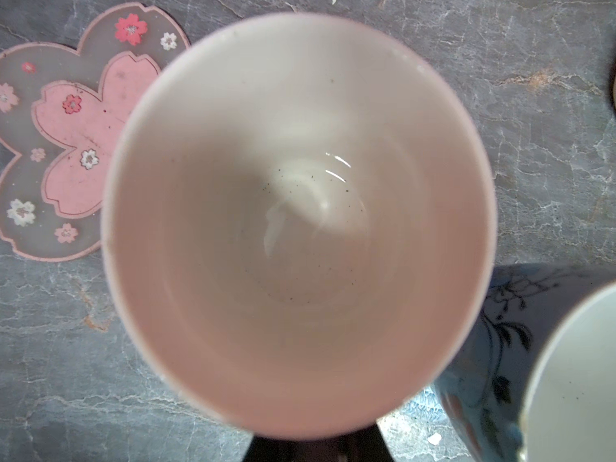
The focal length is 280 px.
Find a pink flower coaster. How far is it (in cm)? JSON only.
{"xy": [58, 97], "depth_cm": 16.4}
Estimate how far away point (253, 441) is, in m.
0.063
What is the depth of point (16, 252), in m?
0.157
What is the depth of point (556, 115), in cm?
20.0
